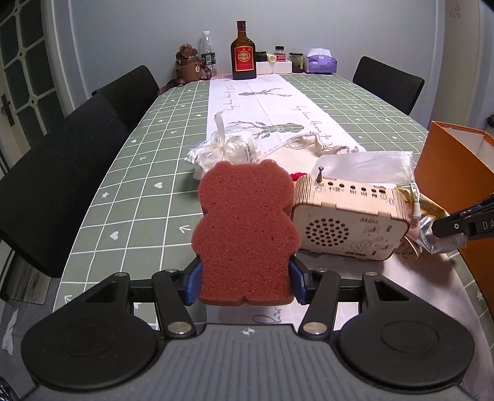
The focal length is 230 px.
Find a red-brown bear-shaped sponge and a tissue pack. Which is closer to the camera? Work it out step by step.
Red-brown bear-shaped sponge: pixel (245, 234), depth: about 14.2 cm
Tissue pack: pixel (320, 60), depth: about 86.9 cm
Comparison: 14.2 < 86.9
Closer: red-brown bear-shaped sponge
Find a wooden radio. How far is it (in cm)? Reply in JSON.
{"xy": [346, 219], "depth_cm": 19.0}
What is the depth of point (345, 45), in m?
0.880
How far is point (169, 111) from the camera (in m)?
0.586
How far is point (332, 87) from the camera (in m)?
0.734
